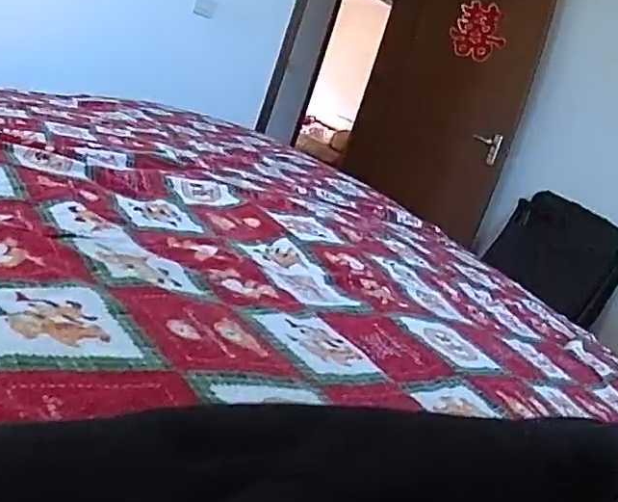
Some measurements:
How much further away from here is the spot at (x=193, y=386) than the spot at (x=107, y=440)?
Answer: 111 mm
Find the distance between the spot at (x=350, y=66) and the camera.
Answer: 4945 mm
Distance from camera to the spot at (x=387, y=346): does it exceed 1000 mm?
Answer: No
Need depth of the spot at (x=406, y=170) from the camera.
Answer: 3172 mm
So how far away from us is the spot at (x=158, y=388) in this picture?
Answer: 243 mm
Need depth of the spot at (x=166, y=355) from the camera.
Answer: 277 mm
